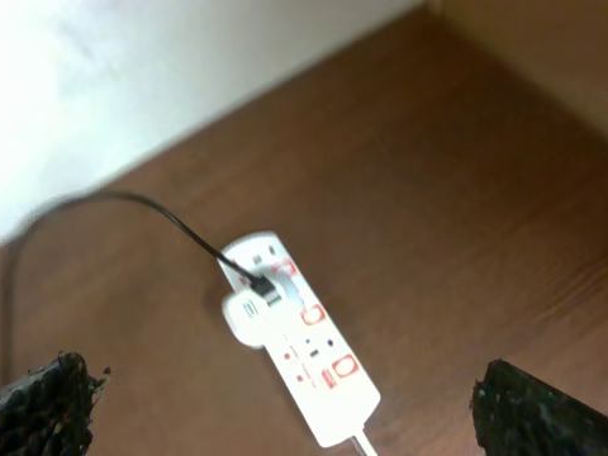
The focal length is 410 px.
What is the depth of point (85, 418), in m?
0.09
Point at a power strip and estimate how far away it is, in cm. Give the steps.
Pixel: (281, 322)
Opposite edges: (276, 366), (336, 326)
Size in pixels = √((336 - 276)² + (366 - 326)²) = 72 px
Actual size ≈ 6.5 cm
Depth = focal length · actual size / size in pixels = 410 · 6.5 / 72 = 37.0 cm
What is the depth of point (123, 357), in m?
0.42
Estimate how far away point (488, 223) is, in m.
0.42
